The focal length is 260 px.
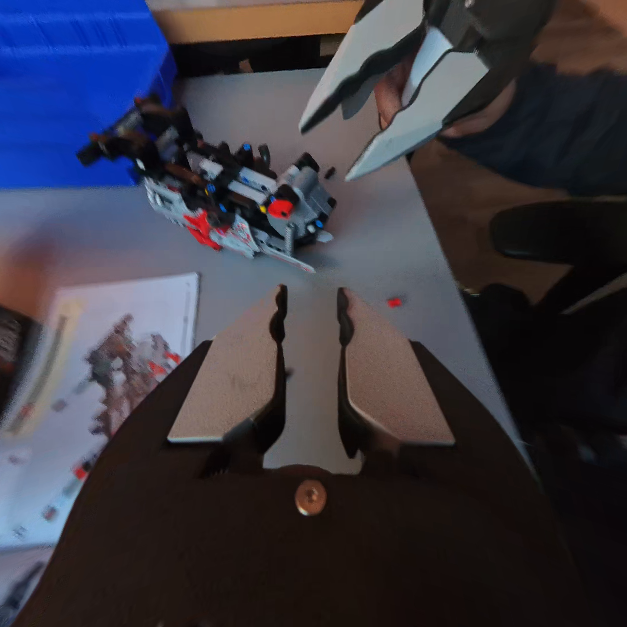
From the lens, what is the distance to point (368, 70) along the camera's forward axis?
163 mm

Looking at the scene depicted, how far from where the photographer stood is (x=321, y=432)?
18.8 cm

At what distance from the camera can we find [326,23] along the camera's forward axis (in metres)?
0.361

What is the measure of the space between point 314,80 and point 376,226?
0.958 ft

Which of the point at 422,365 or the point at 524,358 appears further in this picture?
the point at 524,358

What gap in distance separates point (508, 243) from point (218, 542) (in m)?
0.391

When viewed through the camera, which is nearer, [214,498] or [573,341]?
[214,498]

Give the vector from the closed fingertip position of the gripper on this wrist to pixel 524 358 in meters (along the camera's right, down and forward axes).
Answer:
(0.225, 0.063, 0.127)

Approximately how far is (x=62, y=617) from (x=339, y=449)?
0.163m

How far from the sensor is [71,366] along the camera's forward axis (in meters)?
0.211

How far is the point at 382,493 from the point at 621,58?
10.269 feet

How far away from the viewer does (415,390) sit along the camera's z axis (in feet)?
0.249

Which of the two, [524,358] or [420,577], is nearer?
[420,577]

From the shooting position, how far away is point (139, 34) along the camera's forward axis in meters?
0.325

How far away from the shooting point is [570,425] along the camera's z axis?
8.49 inches

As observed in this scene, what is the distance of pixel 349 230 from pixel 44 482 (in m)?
0.297

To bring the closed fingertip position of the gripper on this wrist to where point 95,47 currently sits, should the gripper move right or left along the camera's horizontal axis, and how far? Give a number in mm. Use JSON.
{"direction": "left", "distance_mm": 276}

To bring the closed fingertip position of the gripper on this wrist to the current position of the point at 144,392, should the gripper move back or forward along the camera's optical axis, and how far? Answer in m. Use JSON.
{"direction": "forward", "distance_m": 0.047}

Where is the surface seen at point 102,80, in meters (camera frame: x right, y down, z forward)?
(-0.290, -0.320, 0.362)

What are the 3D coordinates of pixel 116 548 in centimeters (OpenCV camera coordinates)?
(-3.3, 3.9, 4.4)

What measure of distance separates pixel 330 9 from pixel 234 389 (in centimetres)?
50.7

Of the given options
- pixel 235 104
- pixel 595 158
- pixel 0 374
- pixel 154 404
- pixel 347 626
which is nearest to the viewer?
pixel 347 626

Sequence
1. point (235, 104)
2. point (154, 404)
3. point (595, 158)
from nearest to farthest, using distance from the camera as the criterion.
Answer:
point (154, 404) < point (595, 158) < point (235, 104)

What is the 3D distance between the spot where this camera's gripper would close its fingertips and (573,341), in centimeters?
25.5

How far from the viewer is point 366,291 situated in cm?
23.6

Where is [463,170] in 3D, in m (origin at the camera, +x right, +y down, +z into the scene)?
(0.746, -0.707, 1.305)

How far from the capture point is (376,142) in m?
0.158
